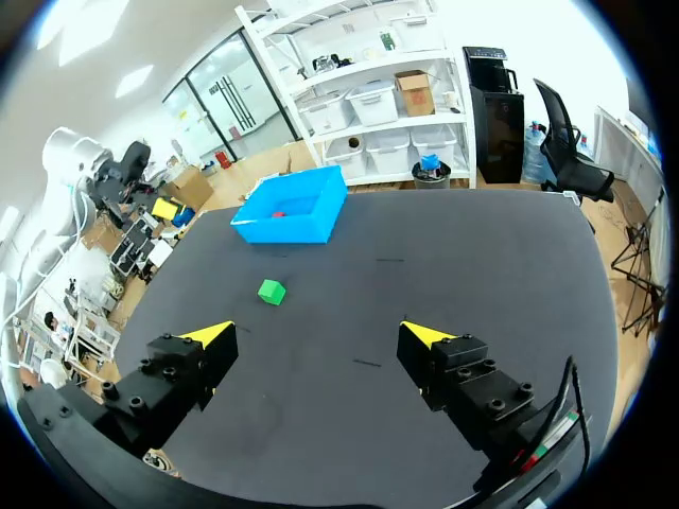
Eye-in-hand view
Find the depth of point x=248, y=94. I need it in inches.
Roughly 114.1 in

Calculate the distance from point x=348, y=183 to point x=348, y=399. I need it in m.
Roughly 1.620 m

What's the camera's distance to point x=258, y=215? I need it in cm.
Roughly 54.0 cm

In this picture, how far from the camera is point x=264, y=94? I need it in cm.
Roughly 285.5 cm

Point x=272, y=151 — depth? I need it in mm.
Roughly 3364 mm

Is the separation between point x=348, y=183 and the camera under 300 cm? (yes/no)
Yes

